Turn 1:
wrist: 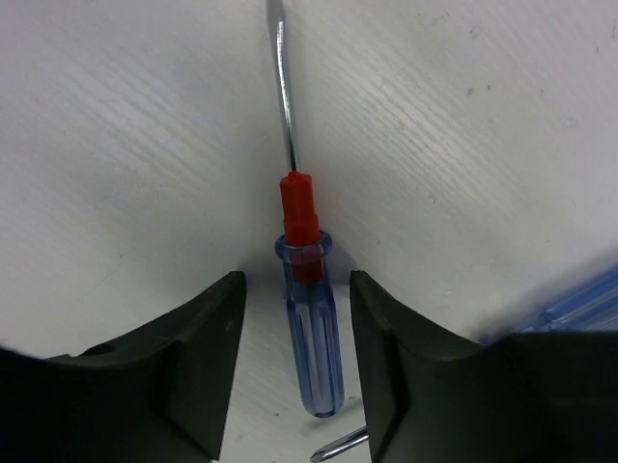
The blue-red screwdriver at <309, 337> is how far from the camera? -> The camera sees the blue-red screwdriver at <309, 337> at a depth of 14.4 centimetres.
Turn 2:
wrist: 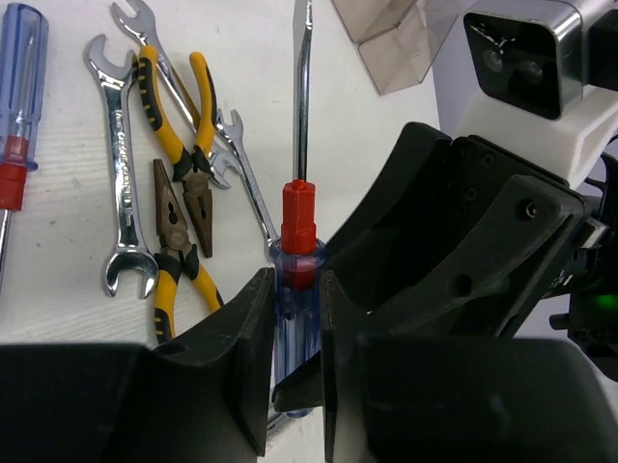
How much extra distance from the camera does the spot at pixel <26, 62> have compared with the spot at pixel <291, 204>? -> Relative to the camera, the spot at pixel <26, 62> is deeper than the spot at pixel <291, 204> by 8.9 centimetres.
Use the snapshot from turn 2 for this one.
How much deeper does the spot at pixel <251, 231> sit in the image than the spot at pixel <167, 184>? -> Behind the spot at pixel <167, 184>, at a greater camera distance, sits the spot at pixel <251, 231>, by 6.8 centimetres.
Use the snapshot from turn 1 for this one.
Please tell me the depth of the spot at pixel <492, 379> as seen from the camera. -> The distance from the camera to the spot at pixel <492, 379> is 3.9 centimetres.
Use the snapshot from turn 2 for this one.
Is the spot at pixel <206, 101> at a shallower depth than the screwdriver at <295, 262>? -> no
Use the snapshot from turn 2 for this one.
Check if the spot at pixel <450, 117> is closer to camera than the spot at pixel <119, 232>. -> no
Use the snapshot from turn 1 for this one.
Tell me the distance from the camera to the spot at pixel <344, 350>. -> The z-distance from the camera to the spot at pixel <344, 350> is 16.4 centimetres.
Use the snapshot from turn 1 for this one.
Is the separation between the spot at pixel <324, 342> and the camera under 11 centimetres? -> no
